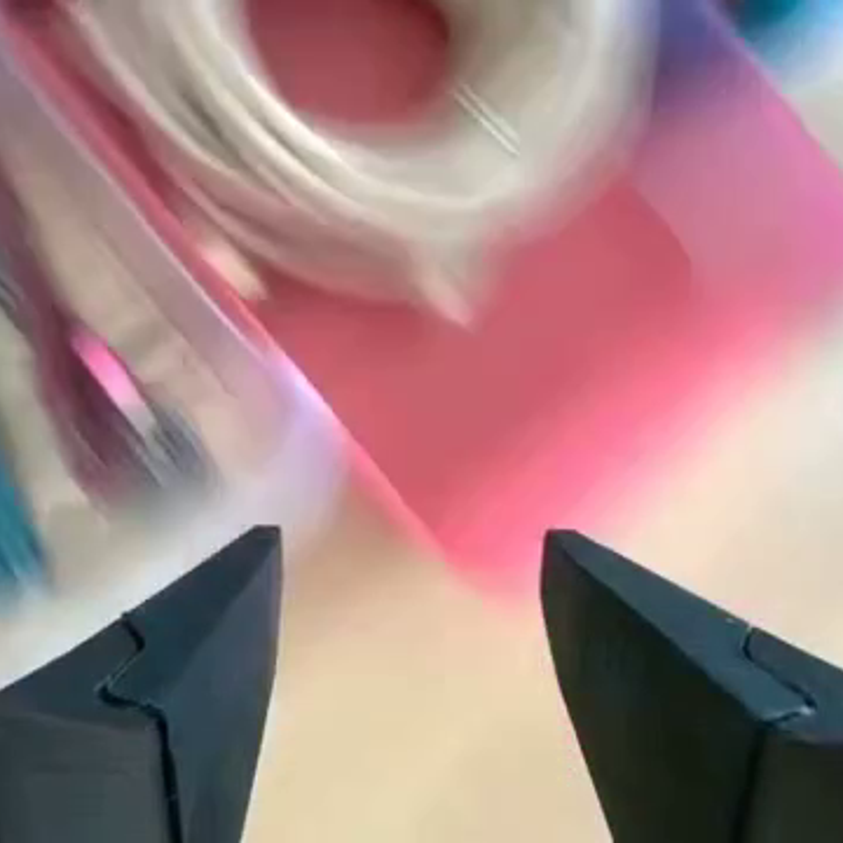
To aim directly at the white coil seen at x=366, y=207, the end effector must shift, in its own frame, up.
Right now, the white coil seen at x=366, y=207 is 15cm from the gripper tips.
